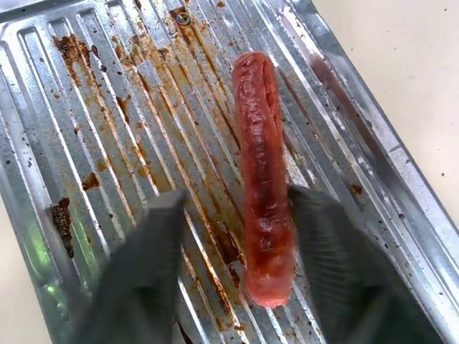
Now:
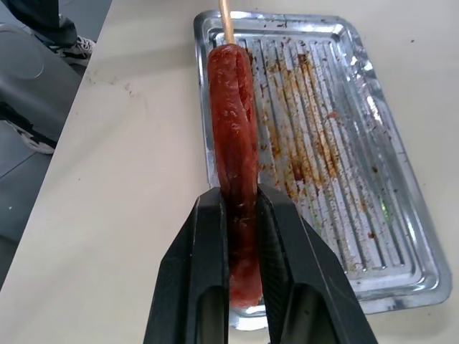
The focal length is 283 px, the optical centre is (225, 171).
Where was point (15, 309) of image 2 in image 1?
out of view
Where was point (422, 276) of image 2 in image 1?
out of view
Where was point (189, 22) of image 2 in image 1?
out of view
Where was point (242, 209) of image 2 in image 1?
moved
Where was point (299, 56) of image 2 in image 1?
[174, 14]
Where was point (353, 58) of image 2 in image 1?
out of view
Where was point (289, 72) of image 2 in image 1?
[163, 52]
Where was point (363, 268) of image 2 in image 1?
out of view
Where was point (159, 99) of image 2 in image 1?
out of view
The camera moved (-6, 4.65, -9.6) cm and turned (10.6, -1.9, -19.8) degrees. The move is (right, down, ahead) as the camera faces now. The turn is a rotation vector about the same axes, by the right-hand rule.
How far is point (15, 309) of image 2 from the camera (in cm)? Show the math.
Match in image 1: out of view, so can't triangulate
Depth ≈ 14.5 cm
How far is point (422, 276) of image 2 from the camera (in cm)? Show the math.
Match in image 1: out of view, so can't triangulate
Depth ≈ 17.3 cm
